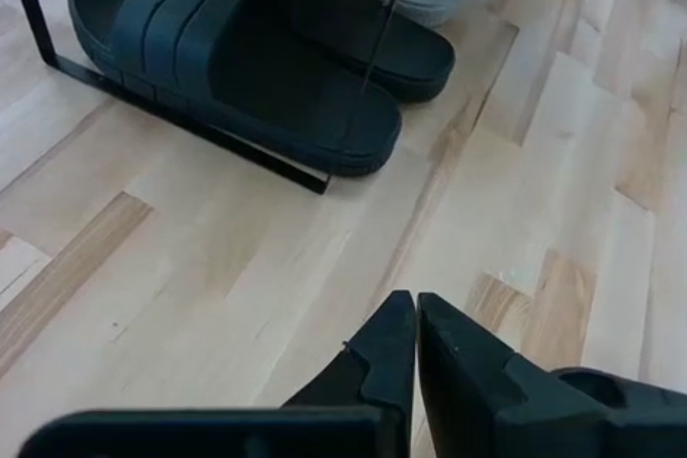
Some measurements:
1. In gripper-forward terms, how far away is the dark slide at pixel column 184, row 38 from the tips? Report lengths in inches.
7.9
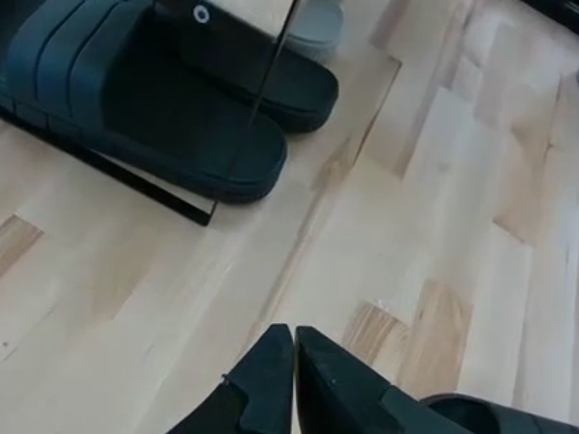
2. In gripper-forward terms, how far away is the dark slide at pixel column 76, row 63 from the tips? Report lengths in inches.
8.1
